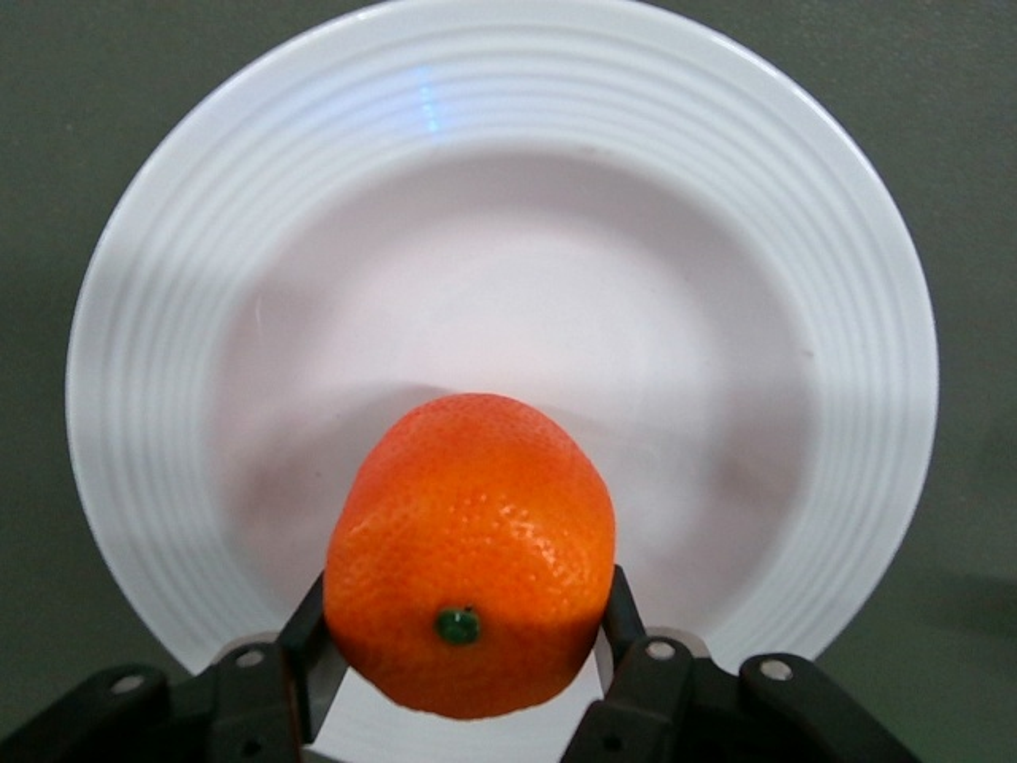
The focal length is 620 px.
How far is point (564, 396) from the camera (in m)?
0.18
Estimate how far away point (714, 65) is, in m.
0.13
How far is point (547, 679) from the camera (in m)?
0.12
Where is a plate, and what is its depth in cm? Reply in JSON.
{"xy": [574, 207], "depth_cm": 15.6}
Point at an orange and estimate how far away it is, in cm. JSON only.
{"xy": [471, 560], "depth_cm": 11.2}
